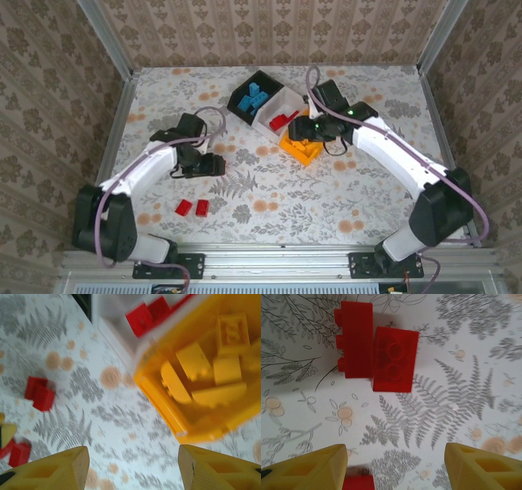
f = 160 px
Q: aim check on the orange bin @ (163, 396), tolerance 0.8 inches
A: no
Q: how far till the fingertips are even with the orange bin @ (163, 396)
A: 4.8 inches
